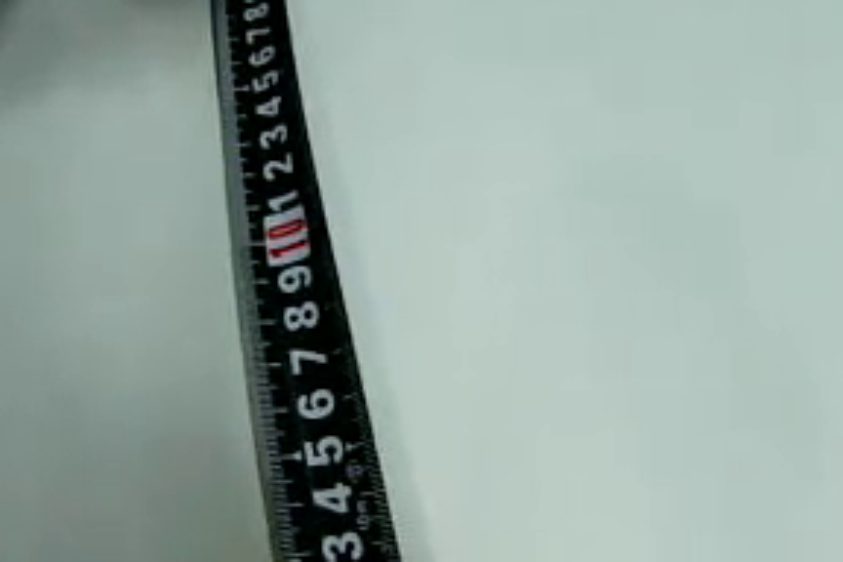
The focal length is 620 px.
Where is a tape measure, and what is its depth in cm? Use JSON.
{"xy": [320, 469], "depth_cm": 11.4}
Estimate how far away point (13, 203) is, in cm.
15.4
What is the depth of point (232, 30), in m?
0.158
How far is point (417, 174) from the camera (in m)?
0.154
